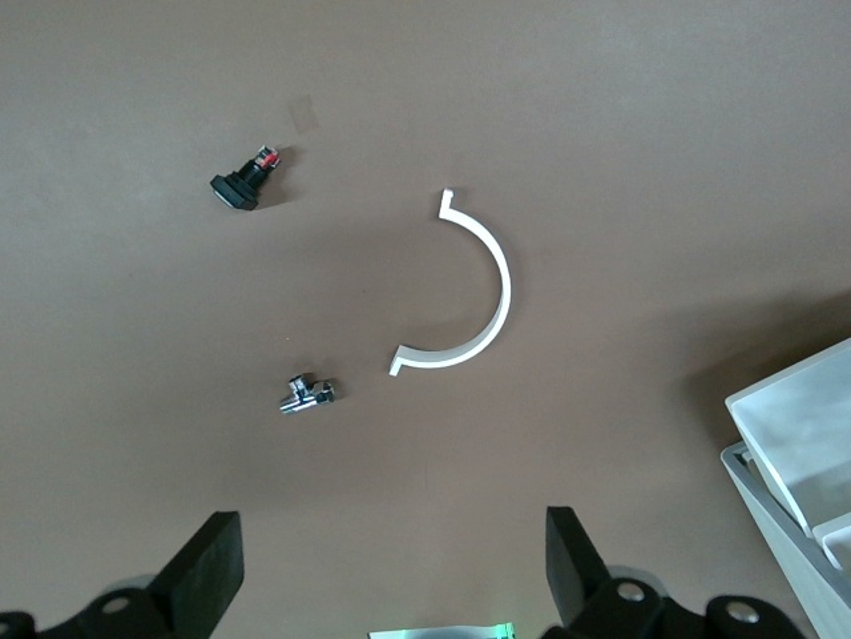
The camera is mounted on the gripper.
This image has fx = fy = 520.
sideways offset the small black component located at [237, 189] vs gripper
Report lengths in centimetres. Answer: left: 16.3 centimetres
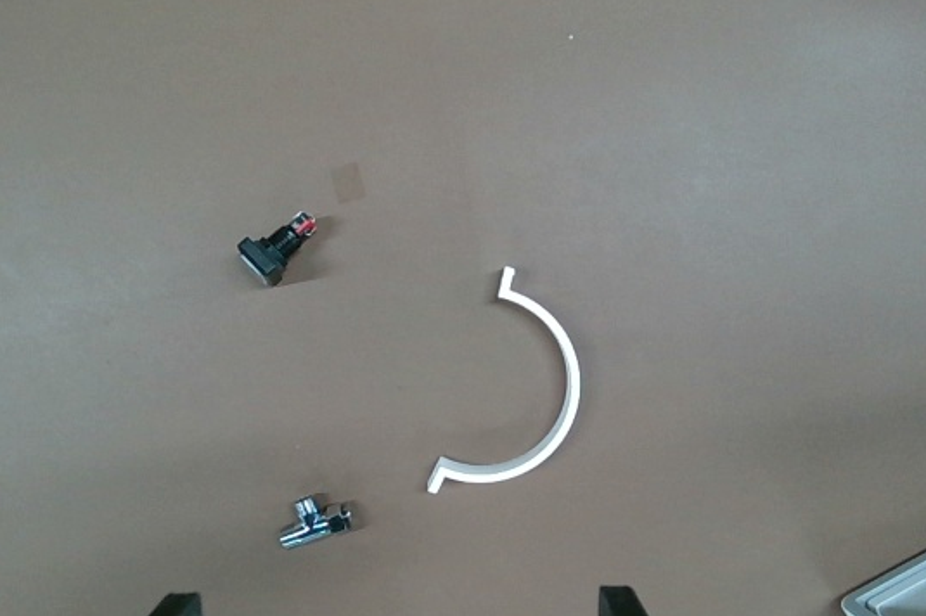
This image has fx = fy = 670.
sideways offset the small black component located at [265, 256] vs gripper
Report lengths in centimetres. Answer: left: 13.0 centimetres
